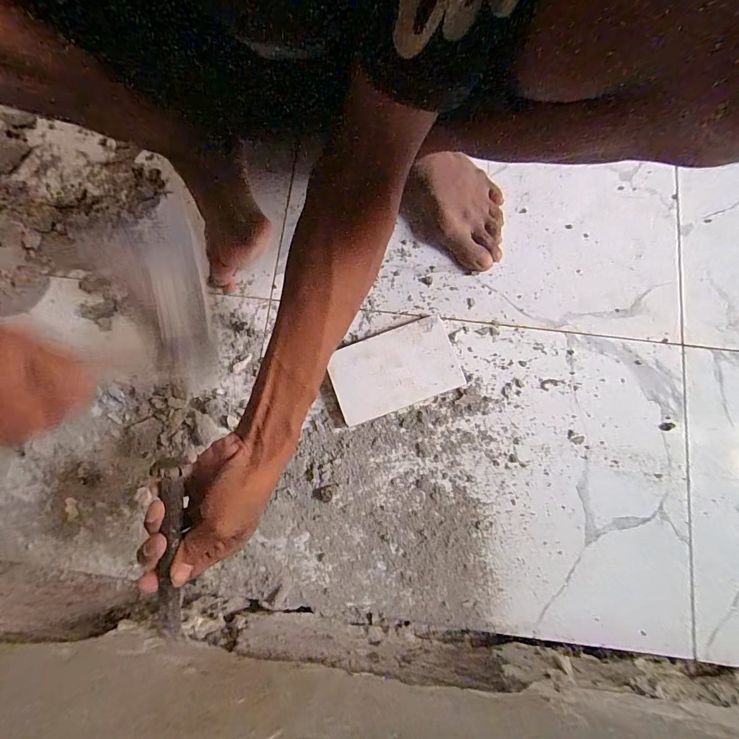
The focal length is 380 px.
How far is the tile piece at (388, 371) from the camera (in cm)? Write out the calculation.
Endpoints: (334, 392), (453, 348)
Actual size ≈ 14.8 cm
Size in pixels = √((453 - 334)² + (392 - 348)²) = 127 px
Distance from the camera = focal length · actual size / size in pixels = 380 · 14.8 / 127 = 44.3 cm
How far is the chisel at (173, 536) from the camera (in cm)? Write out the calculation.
Endpoints: (174, 465), (163, 635)
Actual size ≈ 13.4 cm
Size in pixels = √((174 - 163)² + (635 - 465)²) = 170 px
Distance from the camera = focal length · actual size / size in pixels = 380 · 13.4 / 170 = 30.0 cm
